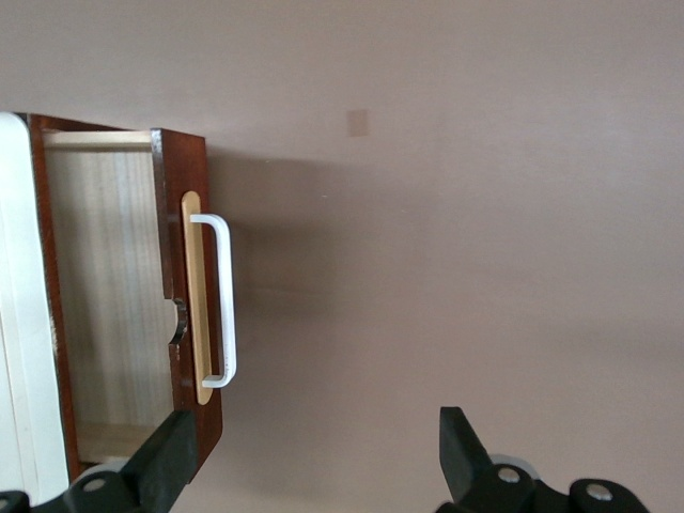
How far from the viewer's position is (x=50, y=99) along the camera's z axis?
524mm

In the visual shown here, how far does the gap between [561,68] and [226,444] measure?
63.8cm

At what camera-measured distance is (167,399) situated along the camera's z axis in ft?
1.44

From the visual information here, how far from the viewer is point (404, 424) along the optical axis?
1.804 feet

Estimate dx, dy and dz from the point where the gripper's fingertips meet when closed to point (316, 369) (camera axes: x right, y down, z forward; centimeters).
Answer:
(-2.6, 9.0, 38.8)

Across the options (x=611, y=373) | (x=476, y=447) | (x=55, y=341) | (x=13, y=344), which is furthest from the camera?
(x=611, y=373)

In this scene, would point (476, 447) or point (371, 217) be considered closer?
point (476, 447)

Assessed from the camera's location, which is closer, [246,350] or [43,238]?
[43,238]

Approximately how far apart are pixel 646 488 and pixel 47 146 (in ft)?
2.46

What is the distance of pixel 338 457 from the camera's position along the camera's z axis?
0.58m

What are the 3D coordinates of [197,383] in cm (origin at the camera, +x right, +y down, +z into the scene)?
(-14.2, 11.5, 39.5)

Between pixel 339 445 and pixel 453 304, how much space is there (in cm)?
25.6

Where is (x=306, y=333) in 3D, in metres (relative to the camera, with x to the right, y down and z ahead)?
(-0.051, 0.093, 0.542)

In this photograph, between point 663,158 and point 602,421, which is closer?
point 663,158

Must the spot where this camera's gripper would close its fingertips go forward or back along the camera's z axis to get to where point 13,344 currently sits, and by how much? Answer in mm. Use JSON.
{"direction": "forward", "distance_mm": 159}

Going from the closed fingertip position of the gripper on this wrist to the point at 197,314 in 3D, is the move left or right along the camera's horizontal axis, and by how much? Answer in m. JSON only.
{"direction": "left", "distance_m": 0.127}

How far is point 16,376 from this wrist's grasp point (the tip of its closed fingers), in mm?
299

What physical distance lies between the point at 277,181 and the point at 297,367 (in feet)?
0.81

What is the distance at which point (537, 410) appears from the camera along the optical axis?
1.696 feet

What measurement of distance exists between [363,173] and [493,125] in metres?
0.15

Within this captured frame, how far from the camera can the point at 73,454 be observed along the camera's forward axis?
0.39 m

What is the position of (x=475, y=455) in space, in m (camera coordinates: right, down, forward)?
(0.035, 0.053, 0.113)

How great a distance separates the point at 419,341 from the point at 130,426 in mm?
343

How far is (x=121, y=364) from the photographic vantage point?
42.9cm

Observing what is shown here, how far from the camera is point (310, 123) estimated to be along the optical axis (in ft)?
1.58

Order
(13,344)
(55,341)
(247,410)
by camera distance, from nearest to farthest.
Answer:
(13,344)
(55,341)
(247,410)

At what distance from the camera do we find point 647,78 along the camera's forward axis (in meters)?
0.42
